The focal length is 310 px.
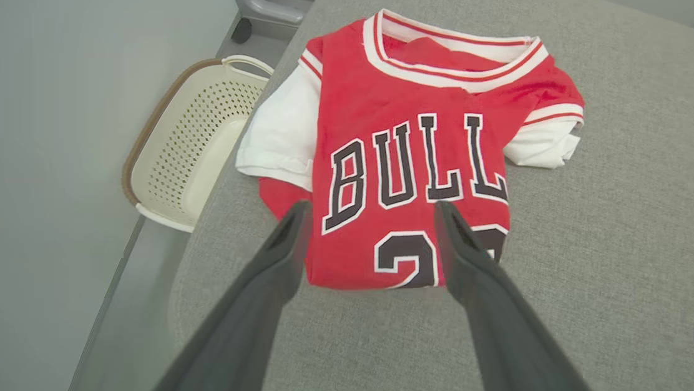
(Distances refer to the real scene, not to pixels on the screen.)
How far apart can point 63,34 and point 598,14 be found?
0.62m

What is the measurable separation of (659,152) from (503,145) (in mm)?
157

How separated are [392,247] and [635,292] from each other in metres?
0.19

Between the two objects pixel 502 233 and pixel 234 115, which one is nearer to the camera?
pixel 502 233

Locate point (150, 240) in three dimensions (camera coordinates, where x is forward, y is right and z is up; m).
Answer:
(0.564, -0.356, -0.082)

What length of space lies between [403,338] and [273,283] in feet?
0.58

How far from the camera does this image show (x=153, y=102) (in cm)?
52.9

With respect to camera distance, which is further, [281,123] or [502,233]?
[281,123]

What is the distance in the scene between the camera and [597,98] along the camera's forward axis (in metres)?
0.26

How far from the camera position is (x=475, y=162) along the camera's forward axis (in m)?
0.20

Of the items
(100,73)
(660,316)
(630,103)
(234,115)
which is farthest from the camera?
(234,115)

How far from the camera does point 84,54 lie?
15.62 inches

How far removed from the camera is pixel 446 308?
0.722 feet

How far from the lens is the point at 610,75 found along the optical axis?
271 millimetres

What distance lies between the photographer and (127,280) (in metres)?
0.54

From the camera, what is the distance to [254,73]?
0.61 m

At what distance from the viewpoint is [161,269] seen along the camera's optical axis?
0.60 meters

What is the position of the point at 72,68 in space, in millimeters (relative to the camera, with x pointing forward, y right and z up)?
(387, -349, 162)

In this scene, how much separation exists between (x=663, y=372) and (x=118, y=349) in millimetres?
728

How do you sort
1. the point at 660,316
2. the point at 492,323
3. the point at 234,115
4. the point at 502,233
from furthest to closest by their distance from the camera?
the point at 234,115, the point at 660,316, the point at 502,233, the point at 492,323

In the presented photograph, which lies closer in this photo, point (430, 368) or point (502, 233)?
point (502, 233)

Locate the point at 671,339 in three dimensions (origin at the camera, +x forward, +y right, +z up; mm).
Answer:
(199, 237, -106)

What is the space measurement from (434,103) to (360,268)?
12.5cm
